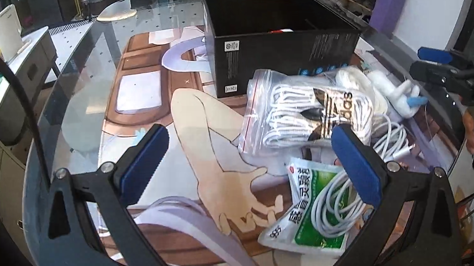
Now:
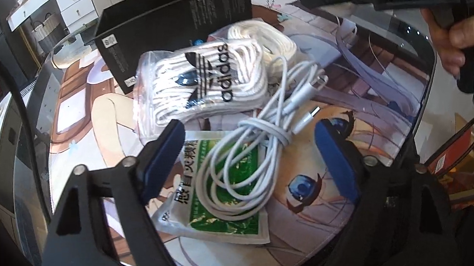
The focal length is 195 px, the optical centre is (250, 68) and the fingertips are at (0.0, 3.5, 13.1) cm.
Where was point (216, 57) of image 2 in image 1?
[340, 102]
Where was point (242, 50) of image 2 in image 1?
[360, 102]
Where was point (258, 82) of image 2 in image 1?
[368, 133]
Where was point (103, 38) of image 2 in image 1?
[226, 41]
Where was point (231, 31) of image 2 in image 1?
[341, 75]
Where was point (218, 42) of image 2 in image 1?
[339, 87]
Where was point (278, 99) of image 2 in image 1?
[382, 151]
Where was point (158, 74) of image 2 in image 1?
[279, 98]
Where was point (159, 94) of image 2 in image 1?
[278, 118]
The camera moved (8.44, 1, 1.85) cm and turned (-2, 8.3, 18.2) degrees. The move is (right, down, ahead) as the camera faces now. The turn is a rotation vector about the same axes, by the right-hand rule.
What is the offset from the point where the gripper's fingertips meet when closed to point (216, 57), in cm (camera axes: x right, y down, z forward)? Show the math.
In image 1: (340, 102)
Lens distortion: too large to triangulate
Depth ≈ 14.1 cm
Right of the camera = (x − centre x) × depth / focal length = (216 − 250) × 14.1 / 195 = -2.5 cm
Down from the camera = (y − centre y) × depth / focal length = (57 − 68) × 14.1 / 195 = -0.8 cm
Offset = (right, down, depth) − fingertips = (-2.5, -0.8, 14.1) − (0.0, 3.5, 13.1) = (-2.5, -4.3, 1.0) cm
Between the fingers? no
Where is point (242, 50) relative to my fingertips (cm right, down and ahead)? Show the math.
In image 1: (360, 102)
Lens distortion: too large to triangulate
Depth ≈ 14.4 cm
Right of the camera = (x − centre x) × depth / focal length = (242 − 250) × 14.4 / 195 = -0.6 cm
Down from the camera = (y − centre y) × depth / focal length = (50 − 68) × 14.4 / 195 = -1.3 cm
Offset = (right, down, depth) − fingertips = (-0.6, -1.3, 14.4) − (0.0, 3.5, 13.1) = (-0.6, -4.8, 1.3) cm
Between the fingers? no
